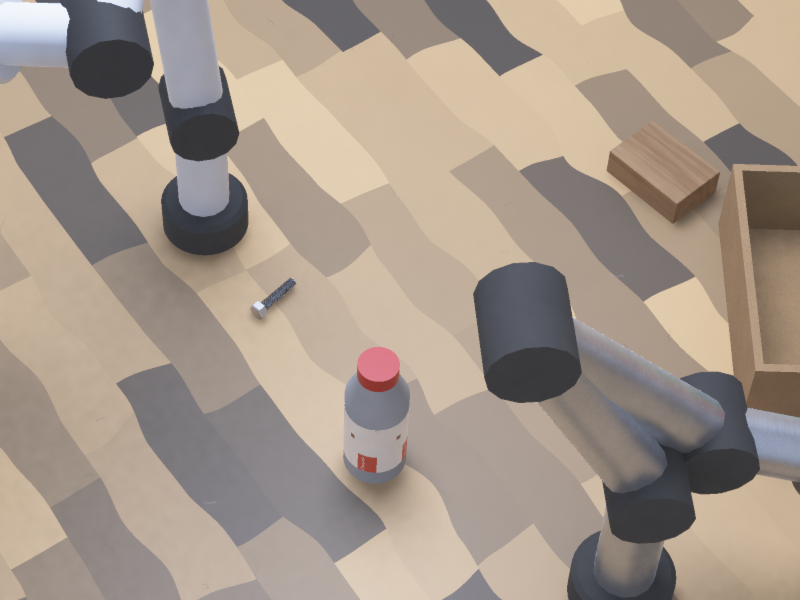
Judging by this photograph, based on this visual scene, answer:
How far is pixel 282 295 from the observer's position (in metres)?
1.639

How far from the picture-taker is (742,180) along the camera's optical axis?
1636mm

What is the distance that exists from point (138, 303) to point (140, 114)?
200mm

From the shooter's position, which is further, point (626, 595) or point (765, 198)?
point (765, 198)

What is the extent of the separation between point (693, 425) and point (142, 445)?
43.9cm

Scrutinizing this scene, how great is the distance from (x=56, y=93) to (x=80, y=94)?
0.020m

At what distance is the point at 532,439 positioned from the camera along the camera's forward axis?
1572 millimetres

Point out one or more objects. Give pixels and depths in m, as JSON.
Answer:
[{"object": "bolt", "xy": [271, 299], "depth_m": 1.632}, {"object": "block", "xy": [663, 171], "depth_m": 1.703}]

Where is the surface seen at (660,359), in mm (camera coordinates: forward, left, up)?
(1621, -203, -46)

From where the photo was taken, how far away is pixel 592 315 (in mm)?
1645

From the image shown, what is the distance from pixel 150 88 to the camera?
1.775 m

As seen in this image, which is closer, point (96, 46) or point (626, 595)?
point (96, 46)

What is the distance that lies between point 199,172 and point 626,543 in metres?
0.453

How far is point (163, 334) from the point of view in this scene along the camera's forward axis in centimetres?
162.0

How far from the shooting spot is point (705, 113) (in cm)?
177.9

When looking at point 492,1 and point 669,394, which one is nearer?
point 669,394

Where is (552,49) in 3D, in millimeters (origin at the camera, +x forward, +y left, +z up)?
(1818, -133, 219)

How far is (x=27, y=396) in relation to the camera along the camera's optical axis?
1581 mm
